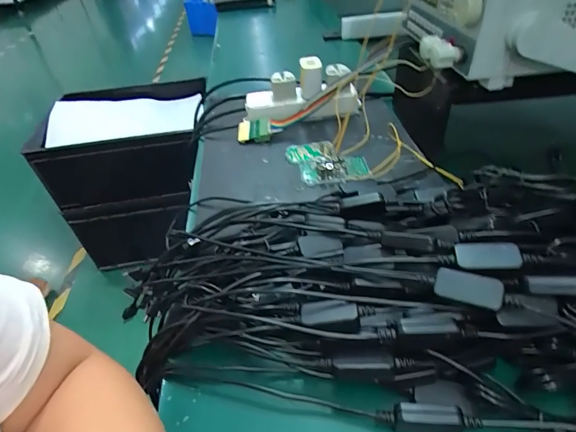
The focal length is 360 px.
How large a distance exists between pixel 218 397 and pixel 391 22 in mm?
896

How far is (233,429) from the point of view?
10.19 inches

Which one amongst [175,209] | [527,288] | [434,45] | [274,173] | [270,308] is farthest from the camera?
[175,209]

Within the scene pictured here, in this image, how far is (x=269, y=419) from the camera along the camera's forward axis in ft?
0.858

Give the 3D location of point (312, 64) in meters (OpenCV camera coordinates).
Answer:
(0.035, -0.214, 0.513)

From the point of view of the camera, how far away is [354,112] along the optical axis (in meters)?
0.567

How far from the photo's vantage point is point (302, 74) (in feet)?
1.797

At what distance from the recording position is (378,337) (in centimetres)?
25.5

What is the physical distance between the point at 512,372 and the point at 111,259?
1259 mm

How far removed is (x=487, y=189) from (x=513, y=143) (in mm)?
211

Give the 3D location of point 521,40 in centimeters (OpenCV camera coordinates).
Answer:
(21.8, -16.4, 34.1)

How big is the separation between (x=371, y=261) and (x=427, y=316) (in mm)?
57

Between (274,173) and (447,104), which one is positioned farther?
(274,173)

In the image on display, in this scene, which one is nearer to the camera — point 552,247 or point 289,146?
point 552,247

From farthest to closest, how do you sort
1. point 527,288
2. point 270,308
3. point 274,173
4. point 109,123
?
point 109,123, point 274,173, point 270,308, point 527,288

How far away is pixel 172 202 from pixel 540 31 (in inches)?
39.22

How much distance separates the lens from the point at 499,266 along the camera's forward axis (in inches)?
9.94

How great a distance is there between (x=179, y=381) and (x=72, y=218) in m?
1.038

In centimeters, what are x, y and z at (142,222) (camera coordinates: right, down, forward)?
(-46.9, 2.0, 117.2)

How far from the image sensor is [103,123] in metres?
1.515

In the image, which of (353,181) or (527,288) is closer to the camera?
(527,288)

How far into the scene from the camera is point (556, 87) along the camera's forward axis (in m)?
0.396

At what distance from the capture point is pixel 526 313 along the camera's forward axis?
0.240 meters
